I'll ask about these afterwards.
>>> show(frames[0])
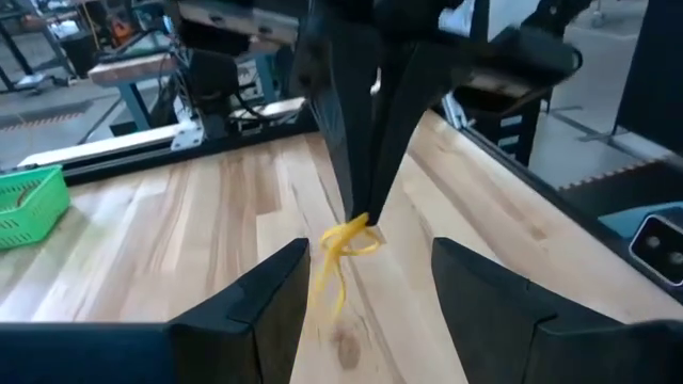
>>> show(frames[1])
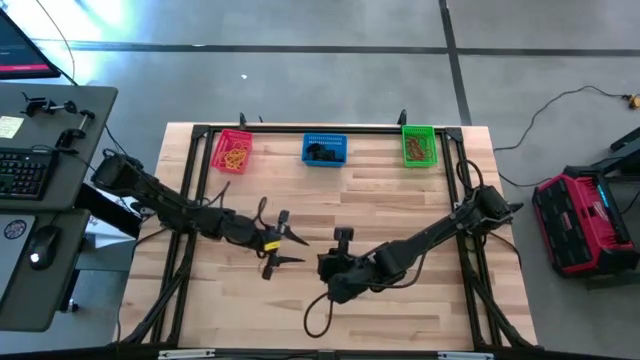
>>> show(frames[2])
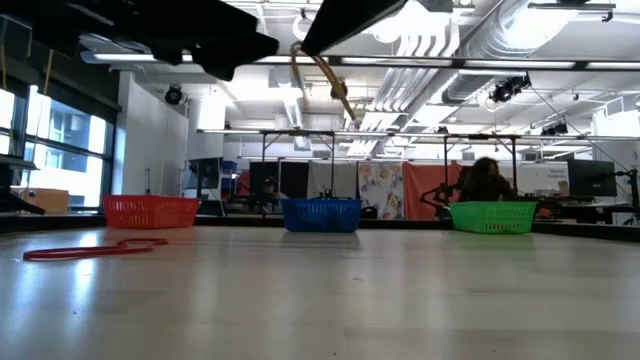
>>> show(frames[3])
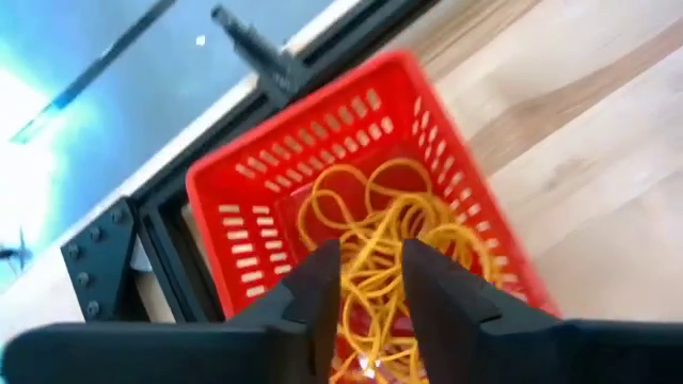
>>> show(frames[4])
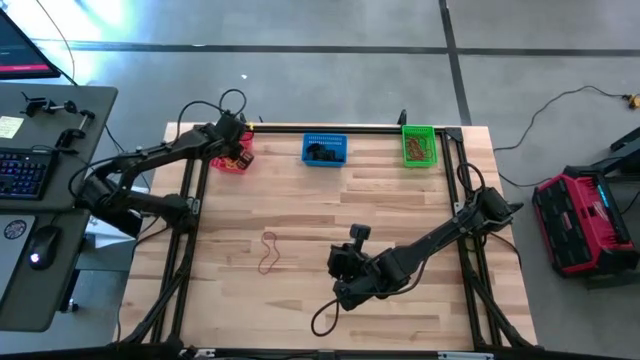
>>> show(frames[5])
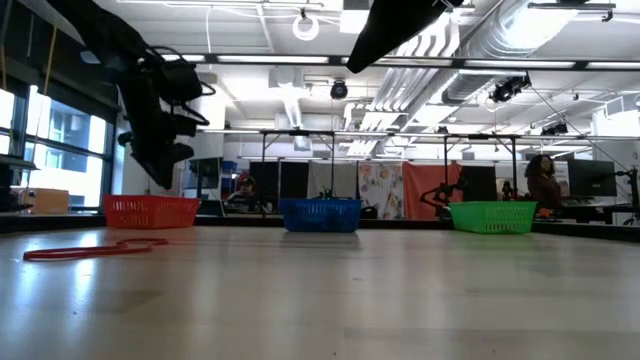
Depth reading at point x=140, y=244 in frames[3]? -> 20.7 cm
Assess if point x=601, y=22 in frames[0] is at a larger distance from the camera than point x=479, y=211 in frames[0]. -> yes
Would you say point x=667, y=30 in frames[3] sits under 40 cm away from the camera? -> yes
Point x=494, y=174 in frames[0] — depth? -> 42.5 cm
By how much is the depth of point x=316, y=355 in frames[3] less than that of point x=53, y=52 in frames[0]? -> 456.7 cm
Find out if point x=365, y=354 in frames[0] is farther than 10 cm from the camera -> yes
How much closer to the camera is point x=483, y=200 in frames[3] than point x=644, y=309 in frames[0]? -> 13.8 cm
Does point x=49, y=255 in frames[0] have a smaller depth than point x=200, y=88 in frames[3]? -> yes
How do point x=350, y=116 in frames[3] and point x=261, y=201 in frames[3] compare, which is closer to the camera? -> point x=350, y=116 in frames[3]
